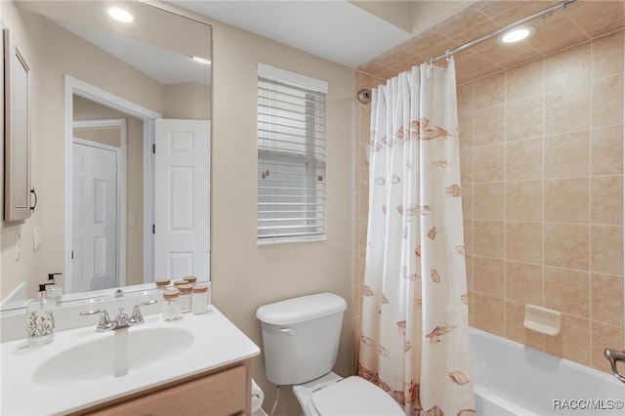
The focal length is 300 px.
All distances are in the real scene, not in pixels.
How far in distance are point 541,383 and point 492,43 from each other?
79.0 inches

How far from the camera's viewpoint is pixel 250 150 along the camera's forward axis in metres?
1.57

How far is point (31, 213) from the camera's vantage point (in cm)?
108

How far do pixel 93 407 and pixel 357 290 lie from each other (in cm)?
153

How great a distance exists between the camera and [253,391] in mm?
1210

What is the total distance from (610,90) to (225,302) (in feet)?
7.53

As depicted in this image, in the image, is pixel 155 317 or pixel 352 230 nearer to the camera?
pixel 155 317

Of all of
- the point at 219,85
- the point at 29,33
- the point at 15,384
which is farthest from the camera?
the point at 219,85

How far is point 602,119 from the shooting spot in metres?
1.61

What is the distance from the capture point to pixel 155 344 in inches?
46.2

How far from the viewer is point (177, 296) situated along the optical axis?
1.24 metres

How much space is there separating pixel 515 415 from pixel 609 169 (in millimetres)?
1344

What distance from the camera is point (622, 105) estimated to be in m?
1.53

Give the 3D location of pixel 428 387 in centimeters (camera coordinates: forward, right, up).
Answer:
(146, 56, -87)

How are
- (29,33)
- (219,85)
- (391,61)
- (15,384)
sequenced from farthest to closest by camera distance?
(391,61), (219,85), (29,33), (15,384)

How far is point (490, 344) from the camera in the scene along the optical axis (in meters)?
2.07

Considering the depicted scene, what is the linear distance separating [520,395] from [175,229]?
89.4 inches

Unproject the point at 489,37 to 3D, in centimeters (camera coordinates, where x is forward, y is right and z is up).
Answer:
(136, 81, 78)

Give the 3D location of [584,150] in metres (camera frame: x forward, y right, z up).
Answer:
(1.67, 1.52, 0.32)

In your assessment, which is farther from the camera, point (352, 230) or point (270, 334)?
point (352, 230)

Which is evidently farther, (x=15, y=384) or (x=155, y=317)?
(x=155, y=317)

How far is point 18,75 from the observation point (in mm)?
1018

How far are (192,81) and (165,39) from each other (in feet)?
0.69
